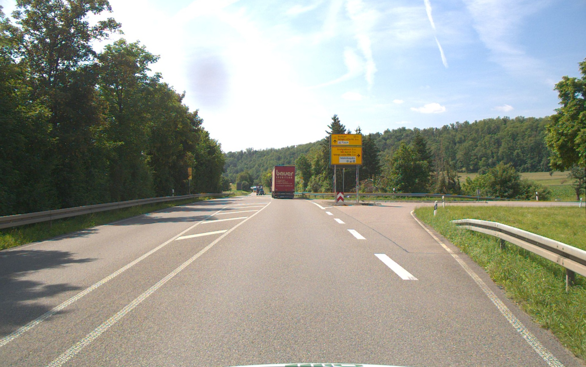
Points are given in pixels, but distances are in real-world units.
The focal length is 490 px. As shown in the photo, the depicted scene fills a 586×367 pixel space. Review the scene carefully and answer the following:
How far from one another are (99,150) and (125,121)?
201 inches

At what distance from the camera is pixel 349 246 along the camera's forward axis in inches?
477

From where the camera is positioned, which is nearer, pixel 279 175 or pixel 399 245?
pixel 399 245

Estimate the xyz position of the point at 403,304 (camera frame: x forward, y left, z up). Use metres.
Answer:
(6.18, -1.33, -1.48)

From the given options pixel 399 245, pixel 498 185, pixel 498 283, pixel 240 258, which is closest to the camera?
pixel 498 283

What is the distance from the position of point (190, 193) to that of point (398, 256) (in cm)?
4831

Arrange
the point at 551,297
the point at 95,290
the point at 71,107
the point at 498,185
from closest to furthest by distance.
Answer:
the point at 551,297 < the point at 95,290 < the point at 71,107 < the point at 498,185

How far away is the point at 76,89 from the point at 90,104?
1625 mm

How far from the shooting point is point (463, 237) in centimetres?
1256

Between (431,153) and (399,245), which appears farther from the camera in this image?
(431,153)

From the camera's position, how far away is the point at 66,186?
75.4ft

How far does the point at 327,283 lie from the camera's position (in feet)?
24.8

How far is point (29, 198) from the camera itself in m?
19.7

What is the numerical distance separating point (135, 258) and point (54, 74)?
19.2 meters

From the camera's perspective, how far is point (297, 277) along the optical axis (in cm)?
791

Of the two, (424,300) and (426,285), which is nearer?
(424,300)

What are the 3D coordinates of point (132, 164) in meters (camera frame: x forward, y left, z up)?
(34.68, 11.62, 1.11)

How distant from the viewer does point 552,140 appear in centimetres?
2689

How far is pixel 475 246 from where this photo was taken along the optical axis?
36.4ft

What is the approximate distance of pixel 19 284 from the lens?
7.57 m

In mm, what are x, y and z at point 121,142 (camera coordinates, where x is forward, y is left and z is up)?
(33570, 12011, 2425)

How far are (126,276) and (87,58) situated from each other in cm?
2013

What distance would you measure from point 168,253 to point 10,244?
18.1ft
